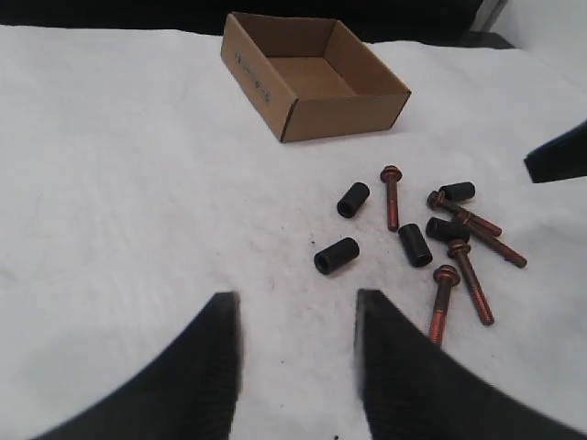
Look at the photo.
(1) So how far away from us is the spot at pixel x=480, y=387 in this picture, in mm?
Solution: 74 millimetres
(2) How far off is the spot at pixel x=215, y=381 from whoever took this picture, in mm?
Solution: 90 millimetres
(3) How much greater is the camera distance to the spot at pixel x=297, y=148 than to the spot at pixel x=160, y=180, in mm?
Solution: 81 millimetres
